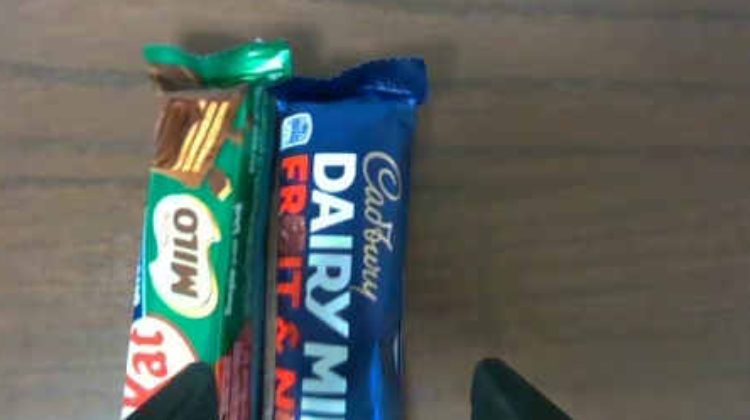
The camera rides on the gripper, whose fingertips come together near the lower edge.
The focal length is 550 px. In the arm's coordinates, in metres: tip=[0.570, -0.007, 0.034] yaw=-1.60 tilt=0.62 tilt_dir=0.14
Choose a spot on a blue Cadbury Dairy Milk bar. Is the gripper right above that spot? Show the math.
Blue Cadbury Dairy Milk bar: at (343, 255)
Spot straight below the gripper: (348, 387)
Offset right in the picture ≈ -0.001 m
Offset up in the picture ≈ 0.028 m
Picture right, in the arm's axes = (cos(yaw), sin(yaw)) = (cos(-1.60), sin(-1.60)) = (-0.029, -1.000)
Picture up, in the arm's axes = (-sin(yaw), cos(yaw)) = (1.000, -0.029)
Move = offset right × picture right + offset up × picture up = -0.001 × (-0.029, -1.000) + 0.028 × (1.000, -0.029) = (0.028, 0.000) m
Target = tip + move = (0.570, -0.007) + (0.028, 0.000) = (0.598, -0.007) m
Distance to move = √(0.028² + 0.000²) = 0.028 m
Lined up (within 0.02 m)? 0.028 ≥ 0.02, so no
